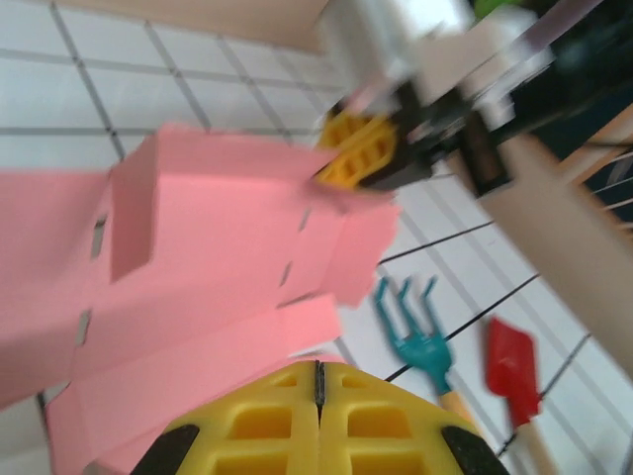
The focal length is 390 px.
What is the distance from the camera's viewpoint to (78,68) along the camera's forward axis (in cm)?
37.6

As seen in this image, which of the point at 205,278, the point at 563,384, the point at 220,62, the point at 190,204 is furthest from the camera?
the point at 220,62

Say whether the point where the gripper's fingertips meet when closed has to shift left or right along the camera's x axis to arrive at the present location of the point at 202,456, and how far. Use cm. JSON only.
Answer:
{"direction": "left", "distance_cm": 1.8}

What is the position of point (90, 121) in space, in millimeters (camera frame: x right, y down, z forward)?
(-198, -105, 343)

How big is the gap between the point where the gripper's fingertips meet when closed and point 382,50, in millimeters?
101

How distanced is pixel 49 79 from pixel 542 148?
24.65 inches

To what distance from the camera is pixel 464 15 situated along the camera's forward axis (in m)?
0.140

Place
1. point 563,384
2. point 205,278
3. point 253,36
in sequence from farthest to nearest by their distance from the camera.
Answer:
1. point 253,36
2. point 563,384
3. point 205,278

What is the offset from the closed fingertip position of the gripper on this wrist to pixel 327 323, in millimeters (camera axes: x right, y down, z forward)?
(9, 31, 213)

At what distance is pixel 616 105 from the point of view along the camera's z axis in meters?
0.516

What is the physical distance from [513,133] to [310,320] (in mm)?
190

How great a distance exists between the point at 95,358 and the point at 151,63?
1.161 ft

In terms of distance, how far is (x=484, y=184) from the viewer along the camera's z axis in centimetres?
18.7

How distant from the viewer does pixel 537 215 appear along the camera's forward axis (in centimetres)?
59.9

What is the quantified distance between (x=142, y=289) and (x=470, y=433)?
180mm

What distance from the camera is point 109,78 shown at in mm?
388

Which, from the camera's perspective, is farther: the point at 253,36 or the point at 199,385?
the point at 253,36

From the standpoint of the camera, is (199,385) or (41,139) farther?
(41,139)

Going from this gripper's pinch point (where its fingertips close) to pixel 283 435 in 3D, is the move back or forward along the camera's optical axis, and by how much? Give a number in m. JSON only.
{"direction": "back", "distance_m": 0.021}

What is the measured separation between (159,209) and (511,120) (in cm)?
16.8

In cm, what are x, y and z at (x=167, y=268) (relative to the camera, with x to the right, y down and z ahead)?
(-7.7, 1.5, 20.5)

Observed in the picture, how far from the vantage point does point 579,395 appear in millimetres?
440

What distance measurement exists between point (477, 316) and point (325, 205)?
264 millimetres

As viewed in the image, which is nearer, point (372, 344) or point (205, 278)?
point (205, 278)

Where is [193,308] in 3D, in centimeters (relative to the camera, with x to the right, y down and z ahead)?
(-7.3, 4.1, 23.4)

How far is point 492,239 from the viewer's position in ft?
1.866

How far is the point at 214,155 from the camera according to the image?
0.548 ft
